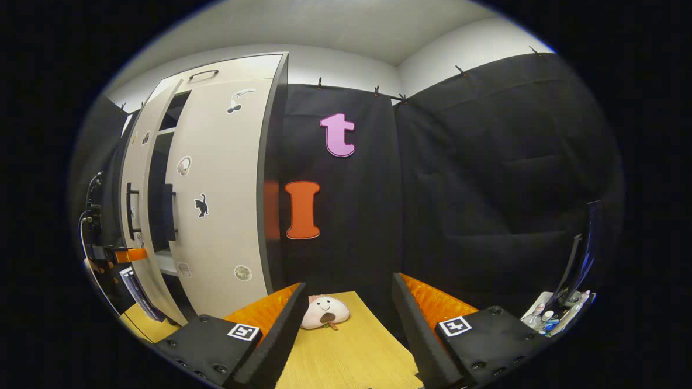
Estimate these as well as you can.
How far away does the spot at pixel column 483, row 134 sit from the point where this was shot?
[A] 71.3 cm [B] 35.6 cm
A

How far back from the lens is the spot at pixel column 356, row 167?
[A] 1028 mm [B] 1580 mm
A

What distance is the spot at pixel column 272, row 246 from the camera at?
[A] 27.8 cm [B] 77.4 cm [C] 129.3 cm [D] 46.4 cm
D

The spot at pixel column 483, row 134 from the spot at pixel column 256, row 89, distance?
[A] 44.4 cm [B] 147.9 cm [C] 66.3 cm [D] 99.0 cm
D

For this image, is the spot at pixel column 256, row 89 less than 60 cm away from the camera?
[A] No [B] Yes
B

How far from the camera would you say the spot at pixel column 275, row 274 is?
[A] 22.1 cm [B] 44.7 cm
B

